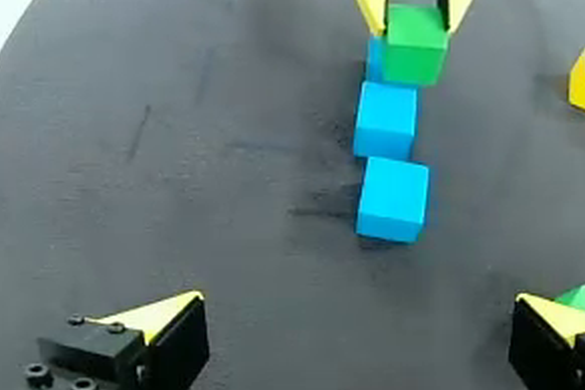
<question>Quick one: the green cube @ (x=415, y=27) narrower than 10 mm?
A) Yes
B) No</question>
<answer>B</answer>
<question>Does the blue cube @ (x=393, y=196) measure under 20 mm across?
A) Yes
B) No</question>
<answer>B</answer>
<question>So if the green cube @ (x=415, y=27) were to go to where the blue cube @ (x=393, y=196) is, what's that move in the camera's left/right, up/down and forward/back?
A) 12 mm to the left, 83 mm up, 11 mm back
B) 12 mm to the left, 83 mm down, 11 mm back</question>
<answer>B</answer>
